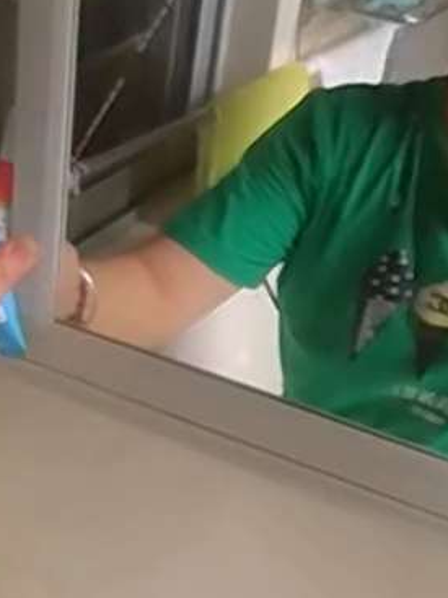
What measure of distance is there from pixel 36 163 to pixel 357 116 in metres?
0.44

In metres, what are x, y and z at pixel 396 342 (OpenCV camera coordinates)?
(0.150, 0.039, 0.845)

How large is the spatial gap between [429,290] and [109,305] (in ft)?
0.90

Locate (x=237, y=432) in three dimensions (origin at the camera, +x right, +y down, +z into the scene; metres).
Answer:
(0.006, 0.070, 0.499)

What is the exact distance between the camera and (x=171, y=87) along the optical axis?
1.22m

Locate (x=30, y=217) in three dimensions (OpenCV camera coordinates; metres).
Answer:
(-0.103, -0.043, 0.494)

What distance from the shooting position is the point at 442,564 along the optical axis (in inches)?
26.08

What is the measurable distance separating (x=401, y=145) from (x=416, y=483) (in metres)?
0.42

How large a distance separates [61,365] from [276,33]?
86.0cm

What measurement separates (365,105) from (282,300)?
0.631 feet

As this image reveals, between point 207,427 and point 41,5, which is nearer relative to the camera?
point 41,5

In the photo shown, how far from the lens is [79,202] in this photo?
103.8 cm

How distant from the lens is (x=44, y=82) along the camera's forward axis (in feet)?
1.52

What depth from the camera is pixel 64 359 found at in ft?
1.72

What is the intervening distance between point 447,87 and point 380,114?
0.06 m

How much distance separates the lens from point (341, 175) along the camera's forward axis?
84.2 cm

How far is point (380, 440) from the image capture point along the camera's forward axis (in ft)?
1.55

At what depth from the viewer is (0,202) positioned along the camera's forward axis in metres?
0.50

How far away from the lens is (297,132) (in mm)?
859
